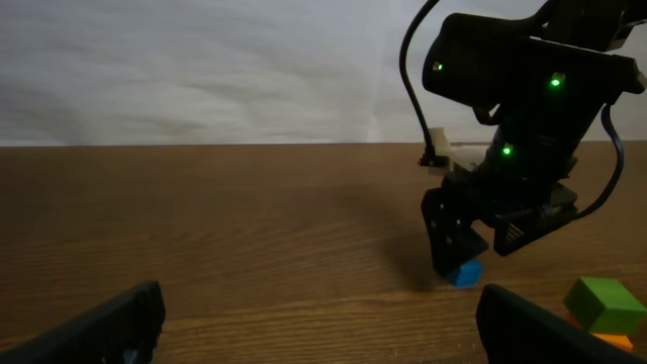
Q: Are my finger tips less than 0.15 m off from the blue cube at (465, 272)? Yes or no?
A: no
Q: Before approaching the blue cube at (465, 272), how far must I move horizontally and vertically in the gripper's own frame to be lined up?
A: 0.149 m right, 0.160 m down
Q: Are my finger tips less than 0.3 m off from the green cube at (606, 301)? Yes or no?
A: yes
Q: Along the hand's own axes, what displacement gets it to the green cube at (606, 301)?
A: 0.195 m right, 0.097 m down, 0.097 m forward
